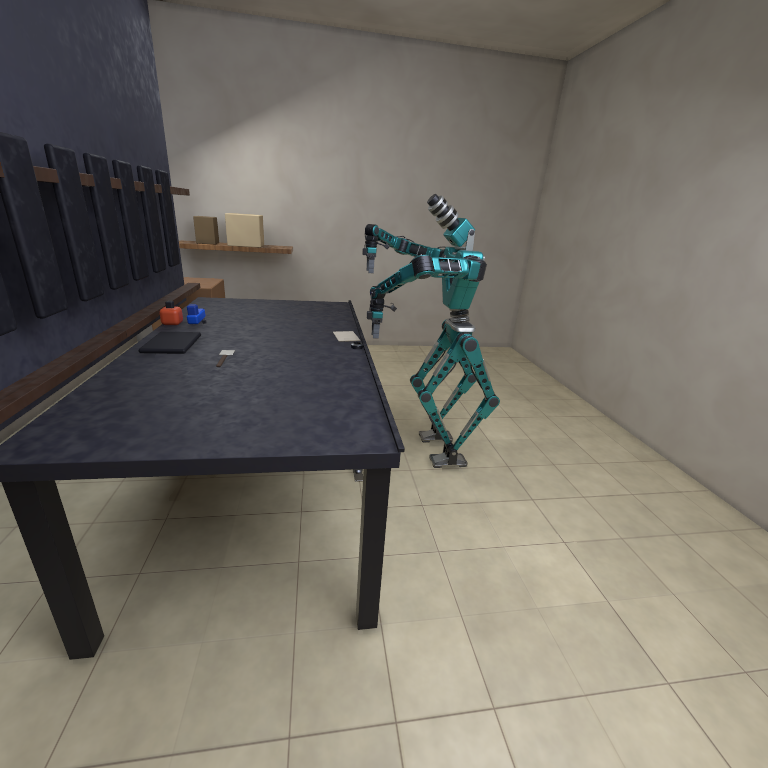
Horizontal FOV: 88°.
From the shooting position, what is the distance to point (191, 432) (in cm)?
109.7

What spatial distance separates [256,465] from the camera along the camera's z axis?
1.020 m

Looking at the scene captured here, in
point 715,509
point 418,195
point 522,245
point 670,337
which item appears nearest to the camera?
point 715,509

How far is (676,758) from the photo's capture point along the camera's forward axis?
1.107 metres

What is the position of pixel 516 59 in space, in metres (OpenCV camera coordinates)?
(1.169, -2.863, 3.507)

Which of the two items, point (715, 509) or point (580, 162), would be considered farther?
point (580, 162)

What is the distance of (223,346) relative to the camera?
1.764 m

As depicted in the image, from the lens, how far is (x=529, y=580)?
1.626 meters

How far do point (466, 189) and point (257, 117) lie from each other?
198.1 centimetres

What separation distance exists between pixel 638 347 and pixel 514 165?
2.206m

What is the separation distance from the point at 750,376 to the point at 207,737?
9.088 feet

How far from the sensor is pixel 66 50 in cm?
154.0

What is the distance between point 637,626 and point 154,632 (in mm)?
1713

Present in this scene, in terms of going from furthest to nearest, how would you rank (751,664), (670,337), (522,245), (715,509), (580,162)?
(522,245)
(580,162)
(670,337)
(715,509)
(751,664)

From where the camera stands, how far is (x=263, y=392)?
135.9 centimetres

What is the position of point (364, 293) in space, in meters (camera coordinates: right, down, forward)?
(-0.203, -0.940, 4.128)

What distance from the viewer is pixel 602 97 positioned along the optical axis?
313.9cm

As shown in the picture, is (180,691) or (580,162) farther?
(580,162)

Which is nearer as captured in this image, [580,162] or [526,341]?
[580,162]

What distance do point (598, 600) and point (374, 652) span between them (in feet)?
2.976

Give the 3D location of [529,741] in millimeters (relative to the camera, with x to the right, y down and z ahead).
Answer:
(410, 1008, 1121)

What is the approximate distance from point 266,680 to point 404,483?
3.653 feet

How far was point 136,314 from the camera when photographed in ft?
6.506
